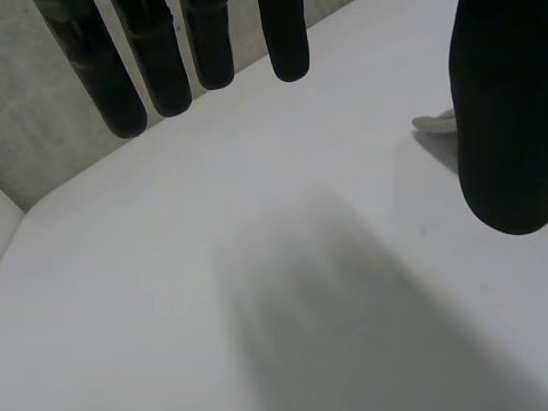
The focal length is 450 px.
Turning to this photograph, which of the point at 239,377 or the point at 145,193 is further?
the point at 145,193

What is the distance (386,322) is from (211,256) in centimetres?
15.0

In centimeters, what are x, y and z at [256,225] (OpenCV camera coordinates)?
(-1.2, 1.4, 31.8)

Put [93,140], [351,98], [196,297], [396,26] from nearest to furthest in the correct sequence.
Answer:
[196,297] → [351,98] → [396,26] → [93,140]

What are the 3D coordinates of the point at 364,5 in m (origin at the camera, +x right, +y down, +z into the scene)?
(0.129, -0.286, 0.626)

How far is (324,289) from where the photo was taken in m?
0.238

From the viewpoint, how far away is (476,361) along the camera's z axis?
170mm

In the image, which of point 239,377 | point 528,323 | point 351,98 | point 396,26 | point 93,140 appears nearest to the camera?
point 528,323

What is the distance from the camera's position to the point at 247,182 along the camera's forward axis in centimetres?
37.7

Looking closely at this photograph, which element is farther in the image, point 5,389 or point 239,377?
point 5,389

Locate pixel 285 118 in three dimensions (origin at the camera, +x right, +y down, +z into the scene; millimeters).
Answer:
(12, -87, 443)

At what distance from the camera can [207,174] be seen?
433 mm

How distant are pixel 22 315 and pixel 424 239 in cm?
36.6

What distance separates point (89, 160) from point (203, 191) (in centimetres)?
37.3

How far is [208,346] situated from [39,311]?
0.751 feet

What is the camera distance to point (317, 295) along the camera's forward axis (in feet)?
0.779

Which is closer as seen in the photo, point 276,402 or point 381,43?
point 276,402

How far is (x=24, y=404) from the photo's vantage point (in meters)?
0.302

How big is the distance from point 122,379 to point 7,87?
20.97 inches

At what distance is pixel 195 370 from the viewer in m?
0.241

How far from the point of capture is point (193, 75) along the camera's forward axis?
2.234 ft

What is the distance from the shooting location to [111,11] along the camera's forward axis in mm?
611

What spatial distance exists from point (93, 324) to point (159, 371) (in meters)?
0.103
